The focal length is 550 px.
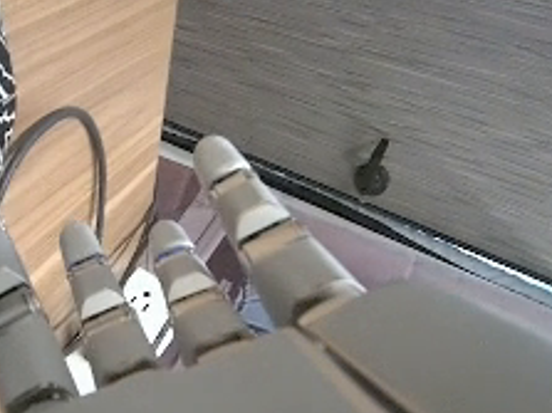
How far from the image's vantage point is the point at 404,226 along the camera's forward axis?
4.983 feet

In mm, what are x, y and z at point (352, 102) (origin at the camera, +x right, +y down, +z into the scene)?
(155, -220, 1466)

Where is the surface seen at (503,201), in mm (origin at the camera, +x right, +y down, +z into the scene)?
(447, -4, 1455)

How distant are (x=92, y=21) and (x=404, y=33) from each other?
116.7 centimetres

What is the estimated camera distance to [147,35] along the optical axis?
356 millimetres

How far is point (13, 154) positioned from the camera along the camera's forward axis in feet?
0.840

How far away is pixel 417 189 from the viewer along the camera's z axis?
4.915ft

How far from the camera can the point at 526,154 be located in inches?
55.35

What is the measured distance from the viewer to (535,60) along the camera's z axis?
4.392ft

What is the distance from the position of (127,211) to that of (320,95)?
111.5cm

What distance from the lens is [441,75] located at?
1391 mm

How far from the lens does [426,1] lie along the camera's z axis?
1346mm

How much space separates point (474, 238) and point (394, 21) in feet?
1.593

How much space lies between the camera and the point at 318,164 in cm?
155.3

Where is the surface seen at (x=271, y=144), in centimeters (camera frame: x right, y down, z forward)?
(-2.5, -14.9, 157.0)

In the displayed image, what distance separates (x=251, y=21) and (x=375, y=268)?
3.306 ft
